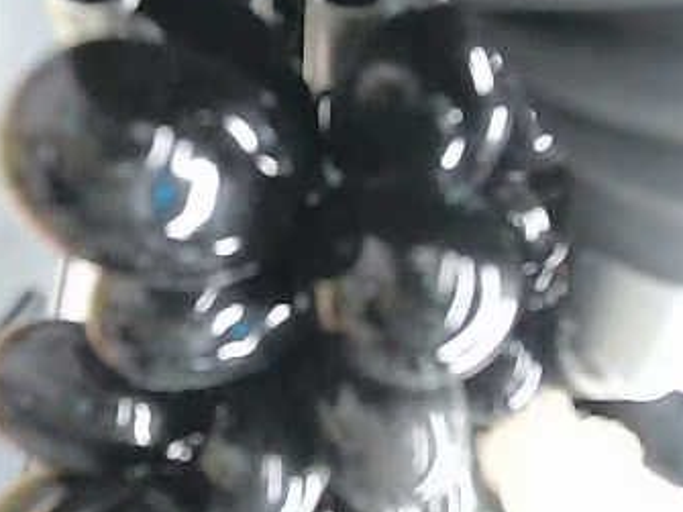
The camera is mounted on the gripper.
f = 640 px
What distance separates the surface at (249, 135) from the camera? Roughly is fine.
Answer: Roughly 7 centimetres.
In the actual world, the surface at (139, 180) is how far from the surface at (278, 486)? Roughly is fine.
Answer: Roughly 4 centimetres in a straight line.
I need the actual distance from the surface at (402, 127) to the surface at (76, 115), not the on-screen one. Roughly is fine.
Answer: About 4 centimetres.
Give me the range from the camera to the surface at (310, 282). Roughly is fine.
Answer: Around 8 centimetres.
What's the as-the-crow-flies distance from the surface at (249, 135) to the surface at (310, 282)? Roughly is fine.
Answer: approx 2 centimetres
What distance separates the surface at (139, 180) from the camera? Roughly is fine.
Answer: 6 centimetres, roughly.
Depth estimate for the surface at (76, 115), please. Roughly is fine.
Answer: That's 6 centimetres.
